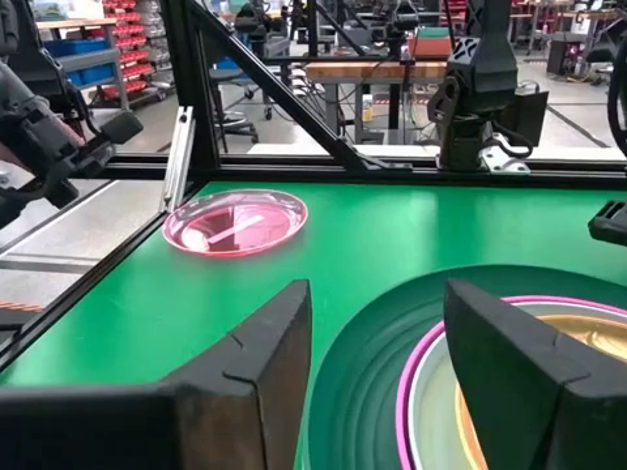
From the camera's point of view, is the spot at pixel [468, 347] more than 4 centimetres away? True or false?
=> true
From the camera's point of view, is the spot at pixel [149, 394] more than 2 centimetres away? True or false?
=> true
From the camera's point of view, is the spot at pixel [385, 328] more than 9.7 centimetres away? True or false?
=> true
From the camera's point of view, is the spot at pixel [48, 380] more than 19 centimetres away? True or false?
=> true
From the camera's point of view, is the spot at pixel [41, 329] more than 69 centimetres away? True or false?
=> false
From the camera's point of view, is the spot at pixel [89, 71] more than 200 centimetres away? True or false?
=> true
